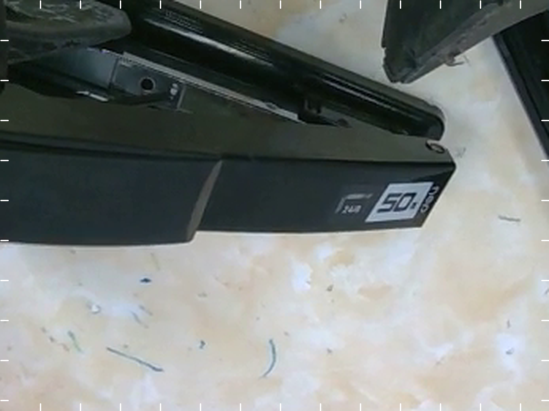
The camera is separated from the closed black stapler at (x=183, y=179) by 0.147 metres.
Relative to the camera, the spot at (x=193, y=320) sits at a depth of 0.269 metres.
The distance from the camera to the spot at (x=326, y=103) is 0.214 metres.
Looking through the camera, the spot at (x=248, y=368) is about 0.279 metres away.
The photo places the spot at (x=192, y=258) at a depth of 0.256 metres.
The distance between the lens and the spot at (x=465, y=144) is 0.232 metres.
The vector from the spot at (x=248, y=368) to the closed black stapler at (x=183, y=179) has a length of 0.150 metres.
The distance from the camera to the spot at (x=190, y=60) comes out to 0.206 metres.
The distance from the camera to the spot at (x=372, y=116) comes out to 0.219 metres.
